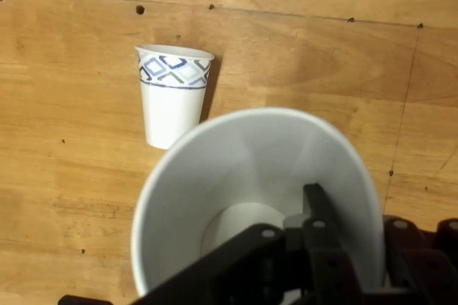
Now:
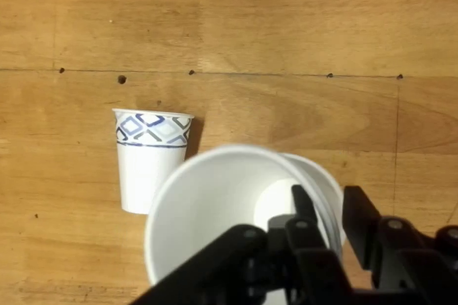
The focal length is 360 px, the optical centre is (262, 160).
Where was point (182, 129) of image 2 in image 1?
[203, 71]
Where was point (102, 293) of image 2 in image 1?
[129, 212]
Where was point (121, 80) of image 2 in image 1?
[139, 11]
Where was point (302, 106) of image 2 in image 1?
[320, 50]
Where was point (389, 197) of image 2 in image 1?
[392, 143]
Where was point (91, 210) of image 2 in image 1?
[115, 139]
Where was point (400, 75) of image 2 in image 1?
[421, 25]
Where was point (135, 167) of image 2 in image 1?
[160, 107]
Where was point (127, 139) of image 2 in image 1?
[151, 79]
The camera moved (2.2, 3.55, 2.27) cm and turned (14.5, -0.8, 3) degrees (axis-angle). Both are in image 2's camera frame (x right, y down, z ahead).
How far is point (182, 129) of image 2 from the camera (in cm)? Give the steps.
In image 1: (203, 71)
Lens distortion: small
Corrected for the turn = (203, 71) rotated by (-14.5, 0.8, -3) degrees = (208, 167)
Shift in y = 167 − 129 = 38 px
Pixels from centre = 167 − 160 = 7 px
Depth = (focal length × move down − pixels from centre × move ahead) / shift = (360 × 3.55 − 7 × 2.27) / 38 = (1278 − 15.89) / 38 = 1262.11 / 38 = 33.2 cm
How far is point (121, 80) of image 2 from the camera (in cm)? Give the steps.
In image 1: (139, 11)
Lens distortion: small
Corrected for the turn = (139, 11) rotated by (-14.5, 0.8, -3) degrees = (148, 116)
Shift in y = 116 − 80 = 36 px
Pixels from centre = 116 − 160 = -44 px
Depth = (focal length × move down − pixels from centre × move ahead) / shift = (360 × 3.55 − (-44) × 2.27) / 36 = (1278 − (-99.88)) / 36 = 1377.88 / 36 = 38.3 cm
